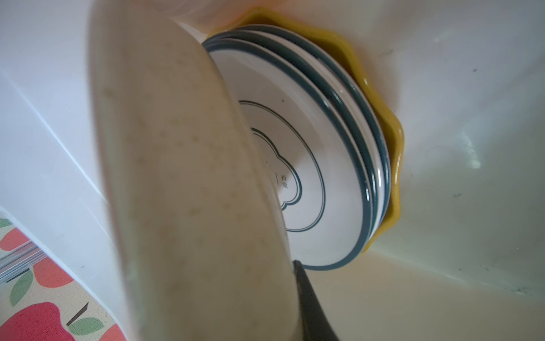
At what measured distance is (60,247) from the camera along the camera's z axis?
0.150m

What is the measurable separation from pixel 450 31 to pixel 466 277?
0.152 metres

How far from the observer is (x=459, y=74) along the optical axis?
0.289 ft

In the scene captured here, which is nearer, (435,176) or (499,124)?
(499,124)

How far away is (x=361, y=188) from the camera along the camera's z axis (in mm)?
97

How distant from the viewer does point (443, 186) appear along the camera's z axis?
115 mm

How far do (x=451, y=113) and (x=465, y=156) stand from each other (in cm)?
2.4

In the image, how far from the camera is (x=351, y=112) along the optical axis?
0.289 feet

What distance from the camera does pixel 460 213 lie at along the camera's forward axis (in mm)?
117

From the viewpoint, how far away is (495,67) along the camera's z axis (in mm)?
80

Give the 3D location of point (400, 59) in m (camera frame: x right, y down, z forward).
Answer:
(0.065, -0.051, 0.099)

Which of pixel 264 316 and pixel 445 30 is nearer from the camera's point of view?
pixel 264 316

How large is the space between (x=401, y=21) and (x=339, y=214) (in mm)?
101

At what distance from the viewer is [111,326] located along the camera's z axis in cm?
46.4

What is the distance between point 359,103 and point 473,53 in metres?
0.049

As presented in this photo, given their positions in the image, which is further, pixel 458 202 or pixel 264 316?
pixel 458 202

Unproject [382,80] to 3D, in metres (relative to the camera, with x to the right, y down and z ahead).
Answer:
(0.061, -0.044, 0.108)
